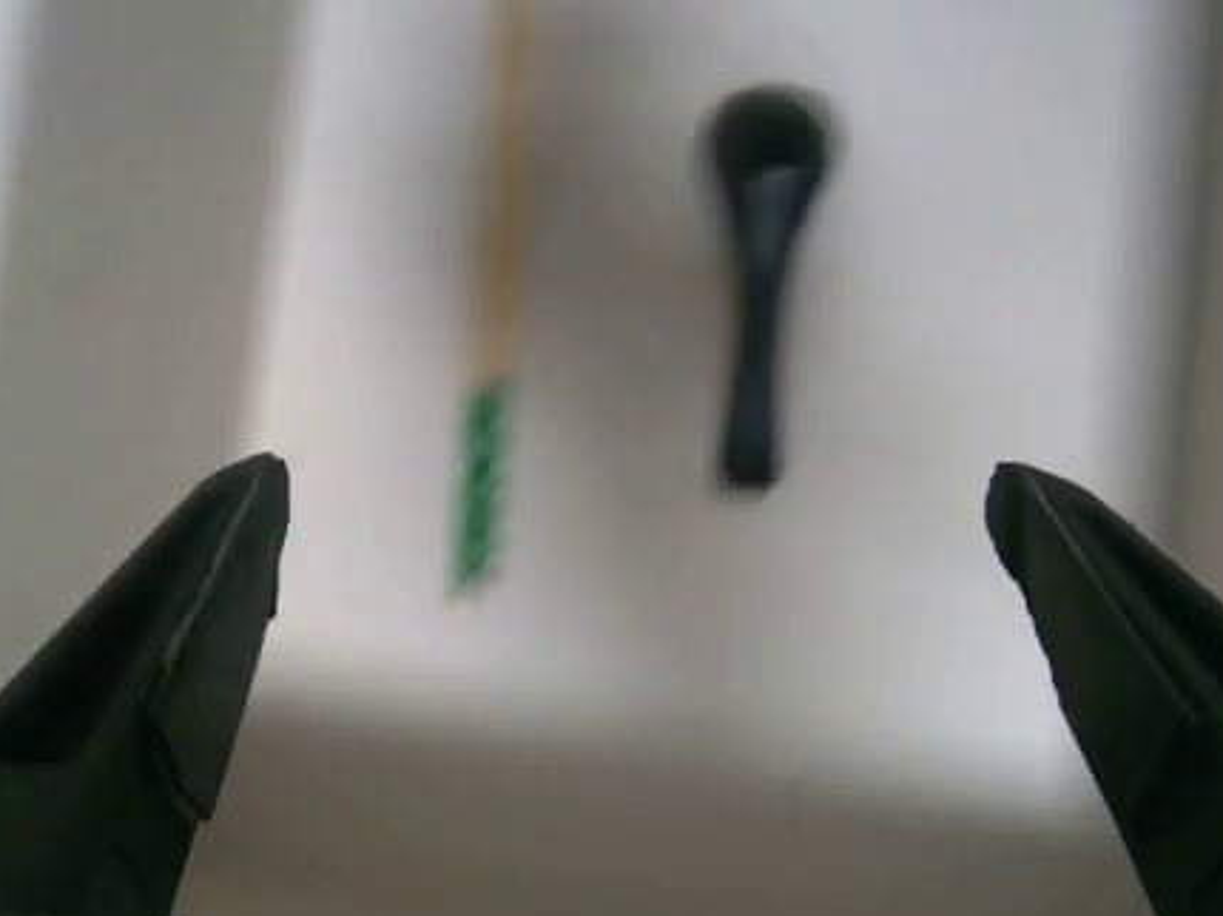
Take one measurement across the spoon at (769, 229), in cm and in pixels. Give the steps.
Real size ≈ 13.6 cm
Edges: (769, 86), (769, 485)
Size in pixels = 485 - 86 = 399 px
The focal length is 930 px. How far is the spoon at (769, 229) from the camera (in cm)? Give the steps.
Depth = focal length * real size / size in pixels = 930 * 13.6 / 399 = 31.7 cm
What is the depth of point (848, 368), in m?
0.323
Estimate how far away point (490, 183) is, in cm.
33.7
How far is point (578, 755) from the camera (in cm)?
32.9
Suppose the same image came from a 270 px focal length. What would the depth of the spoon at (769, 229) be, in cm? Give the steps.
Depth = focal length * real size / size in pixels = 270 * 13.6 / 399 = 9.2 cm
